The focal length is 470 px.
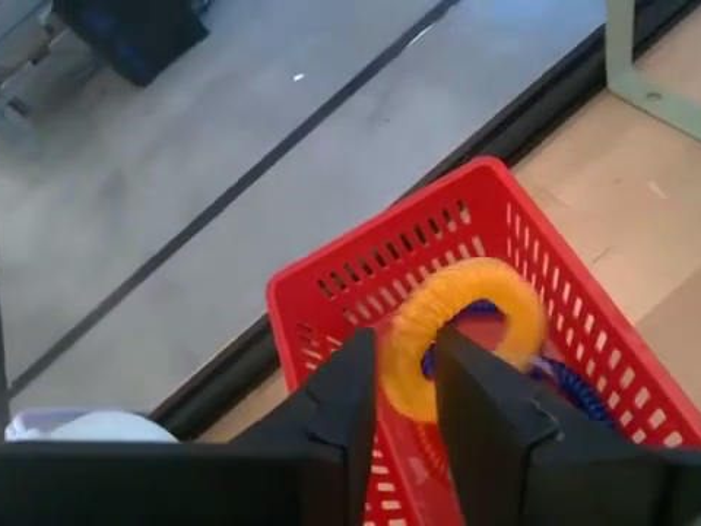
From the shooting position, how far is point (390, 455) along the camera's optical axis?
0.655 ft

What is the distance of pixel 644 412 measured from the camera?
0.473 ft

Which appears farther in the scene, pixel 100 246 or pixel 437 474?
pixel 100 246

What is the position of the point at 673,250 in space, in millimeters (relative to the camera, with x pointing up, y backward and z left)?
(5, -197, -137)

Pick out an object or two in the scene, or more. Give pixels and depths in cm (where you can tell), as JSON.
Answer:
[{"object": "blue coil", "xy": [562, 383]}, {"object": "red basket", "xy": [574, 294], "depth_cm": 16.0}]

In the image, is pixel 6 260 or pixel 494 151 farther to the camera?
pixel 6 260

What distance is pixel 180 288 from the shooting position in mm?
1546

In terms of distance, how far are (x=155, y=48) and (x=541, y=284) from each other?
2.562 m

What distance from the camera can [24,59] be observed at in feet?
7.558

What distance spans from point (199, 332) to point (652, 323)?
1376 millimetres

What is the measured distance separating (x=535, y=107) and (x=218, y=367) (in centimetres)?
21.2

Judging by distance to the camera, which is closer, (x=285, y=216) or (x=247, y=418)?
(x=247, y=418)

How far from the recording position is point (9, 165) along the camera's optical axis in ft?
8.465

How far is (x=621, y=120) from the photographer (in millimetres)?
236

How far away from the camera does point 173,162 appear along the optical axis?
75.86 inches

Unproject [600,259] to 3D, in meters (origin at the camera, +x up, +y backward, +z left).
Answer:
(0.002, -0.208, -0.112)

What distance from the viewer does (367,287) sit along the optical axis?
220 mm

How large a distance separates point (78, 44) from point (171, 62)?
0.589 metres
